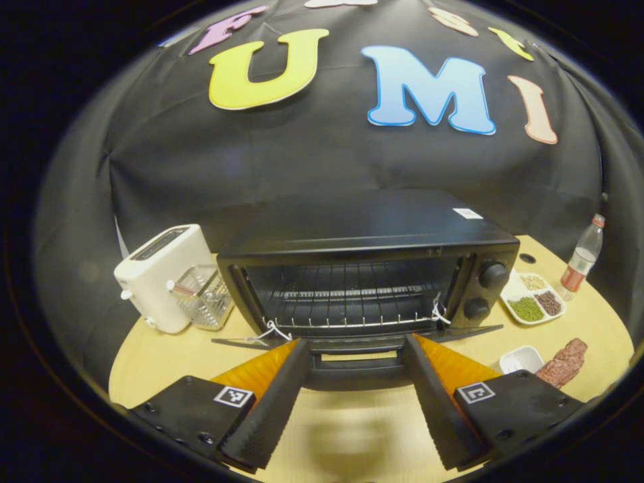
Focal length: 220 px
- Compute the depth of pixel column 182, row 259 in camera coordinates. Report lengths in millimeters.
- I'd say 369 millimeters.
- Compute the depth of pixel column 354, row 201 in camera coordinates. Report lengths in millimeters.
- I'd say 329 millimeters.
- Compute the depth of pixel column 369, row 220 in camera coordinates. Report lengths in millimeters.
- I'd say 252 millimeters.
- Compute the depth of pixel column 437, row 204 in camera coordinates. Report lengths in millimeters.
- I'd say 287 millimeters.
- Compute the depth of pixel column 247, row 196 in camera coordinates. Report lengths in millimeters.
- I'd say 526 millimeters.
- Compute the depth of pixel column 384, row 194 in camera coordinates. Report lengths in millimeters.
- I'd say 360 millimeters.
